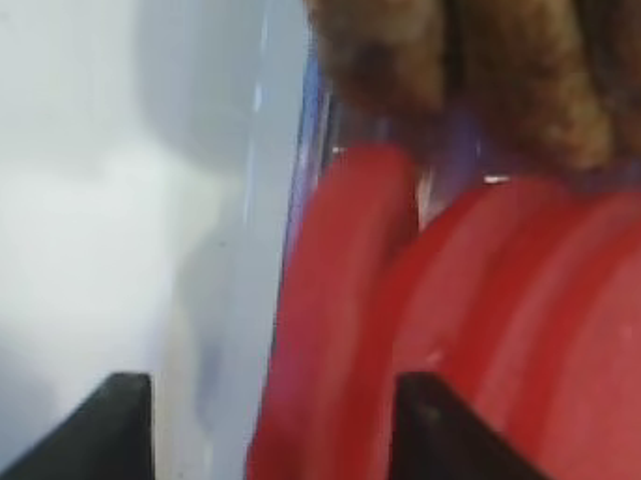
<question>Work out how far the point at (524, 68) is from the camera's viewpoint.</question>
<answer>approximately 13.4 cm</answer>
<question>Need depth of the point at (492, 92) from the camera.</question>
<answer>approximately 13.8 cm</answer>
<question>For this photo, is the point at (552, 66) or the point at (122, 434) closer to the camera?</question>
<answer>the point at (122, 434)</answer>
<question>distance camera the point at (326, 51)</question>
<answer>approximately 11.9 cm</answer>
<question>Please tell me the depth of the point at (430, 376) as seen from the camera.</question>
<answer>approximately 11.9 cm</answer>
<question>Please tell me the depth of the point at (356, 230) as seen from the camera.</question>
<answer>approximately 13.0 cm</answer>
